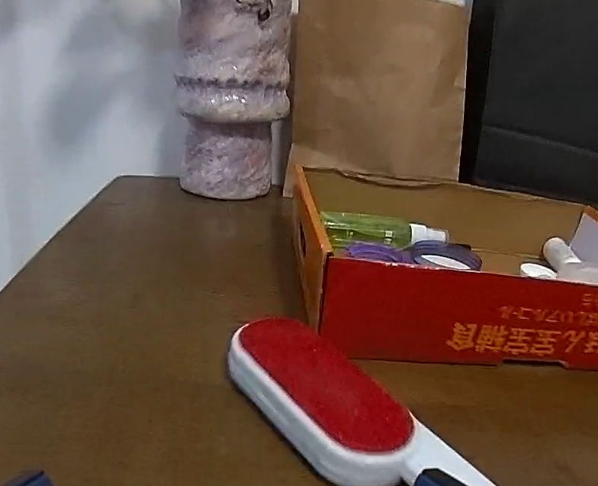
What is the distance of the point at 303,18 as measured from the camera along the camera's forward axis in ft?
2.120

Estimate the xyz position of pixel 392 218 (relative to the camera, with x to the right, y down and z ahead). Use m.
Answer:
(0.090, -0.025, 0.541)

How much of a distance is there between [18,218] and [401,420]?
706mm

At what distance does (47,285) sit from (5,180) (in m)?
0.433

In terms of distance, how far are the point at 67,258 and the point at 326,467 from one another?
0.315 m

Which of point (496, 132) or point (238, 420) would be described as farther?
point (496, 132)

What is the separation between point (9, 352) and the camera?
319mm

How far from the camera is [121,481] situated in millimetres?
236

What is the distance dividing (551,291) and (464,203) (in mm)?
229

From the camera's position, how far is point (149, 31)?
0.683 meters

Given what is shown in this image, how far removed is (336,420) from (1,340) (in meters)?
0.228

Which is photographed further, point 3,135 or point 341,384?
point 3,135

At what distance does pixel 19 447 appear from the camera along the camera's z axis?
0.243 meters

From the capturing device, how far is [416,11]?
0.619 meters

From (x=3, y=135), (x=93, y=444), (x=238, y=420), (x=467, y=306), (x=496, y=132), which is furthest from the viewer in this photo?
(x=3, y=135)

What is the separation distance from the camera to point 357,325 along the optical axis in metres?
0.346

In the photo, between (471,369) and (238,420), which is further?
(471,369)

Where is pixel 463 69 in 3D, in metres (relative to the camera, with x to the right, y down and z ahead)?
(0.198, -0.212, 0.635)

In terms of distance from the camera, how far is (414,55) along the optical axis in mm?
631

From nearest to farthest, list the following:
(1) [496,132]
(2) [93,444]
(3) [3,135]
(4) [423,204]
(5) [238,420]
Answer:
(2) [93,444], (5) [238,420], (4) [423,204], (1) [496,132], (3) [3,135]

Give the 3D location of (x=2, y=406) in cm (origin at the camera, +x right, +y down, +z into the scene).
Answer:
(-16.4, 8.7, 27.0)

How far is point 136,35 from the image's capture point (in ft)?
2.245

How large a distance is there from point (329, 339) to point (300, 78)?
1.341ft
